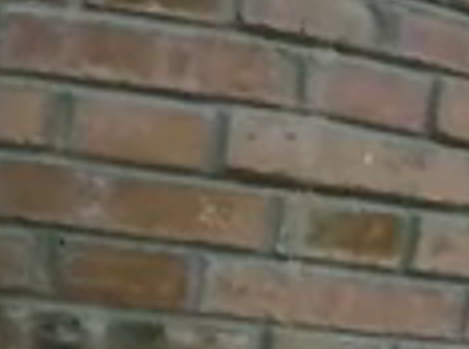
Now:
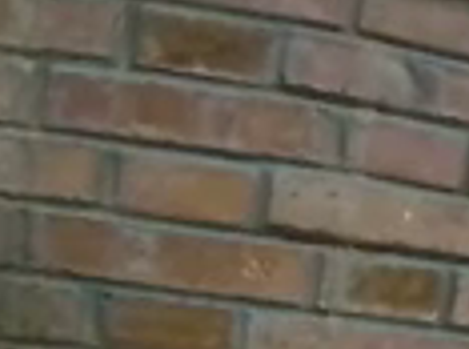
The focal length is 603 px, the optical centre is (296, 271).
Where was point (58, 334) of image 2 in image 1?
[10, 283]
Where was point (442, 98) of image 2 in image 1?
[405, 39]
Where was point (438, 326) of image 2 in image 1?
[400, 273]
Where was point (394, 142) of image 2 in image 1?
[355, 83]
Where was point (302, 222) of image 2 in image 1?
[260, 165]
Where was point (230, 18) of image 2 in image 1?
out of view
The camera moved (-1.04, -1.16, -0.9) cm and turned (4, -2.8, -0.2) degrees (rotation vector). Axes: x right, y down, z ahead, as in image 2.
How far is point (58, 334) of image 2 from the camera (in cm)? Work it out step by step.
Same point in image 1: (10, 283)
Lens distortion: too large to triangulate
Depth ≈ 48.3 cm
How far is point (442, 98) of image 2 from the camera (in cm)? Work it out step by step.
Same point in image 1: (405, 39)
Lens distortion: too large to triangulate
Depth ≈ 50.3 cm
